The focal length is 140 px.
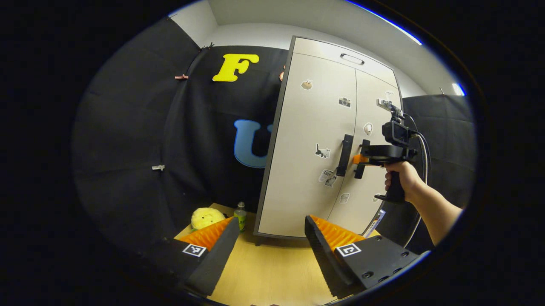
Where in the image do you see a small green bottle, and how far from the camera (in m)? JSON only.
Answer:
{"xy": [241, 214], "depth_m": 0.576}

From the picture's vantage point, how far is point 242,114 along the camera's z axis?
2.561 feet

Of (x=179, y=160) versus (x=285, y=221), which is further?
(x=179, y=160)

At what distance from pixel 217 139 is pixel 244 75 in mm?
519

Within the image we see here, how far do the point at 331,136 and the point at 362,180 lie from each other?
0.225 m

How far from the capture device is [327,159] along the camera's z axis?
1.362 ft

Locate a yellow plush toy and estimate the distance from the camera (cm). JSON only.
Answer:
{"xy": [205, 217], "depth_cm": 52.2}

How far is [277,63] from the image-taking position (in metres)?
0.741

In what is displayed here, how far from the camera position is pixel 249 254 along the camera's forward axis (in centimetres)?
44.4

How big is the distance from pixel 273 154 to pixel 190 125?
0.670m

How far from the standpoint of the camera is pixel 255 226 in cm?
46.1

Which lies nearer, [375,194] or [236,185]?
[375,194]

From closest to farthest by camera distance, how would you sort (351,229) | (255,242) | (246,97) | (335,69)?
(335,69) → (351,229) → (255,242) → (246,97)

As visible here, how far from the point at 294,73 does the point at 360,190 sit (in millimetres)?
536

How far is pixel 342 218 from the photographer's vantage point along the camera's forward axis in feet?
1.444

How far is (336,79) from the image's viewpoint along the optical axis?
378 mm

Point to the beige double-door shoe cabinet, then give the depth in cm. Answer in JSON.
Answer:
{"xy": [311, 127], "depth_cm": 40.6}

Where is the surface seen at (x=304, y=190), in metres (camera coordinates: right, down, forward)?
(0.111, 0.135, 0.434)

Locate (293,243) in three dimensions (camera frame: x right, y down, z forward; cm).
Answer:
(11.1, 50.5, 54.2)

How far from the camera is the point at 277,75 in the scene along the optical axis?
2.475 feet

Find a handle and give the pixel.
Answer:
(352, 59)
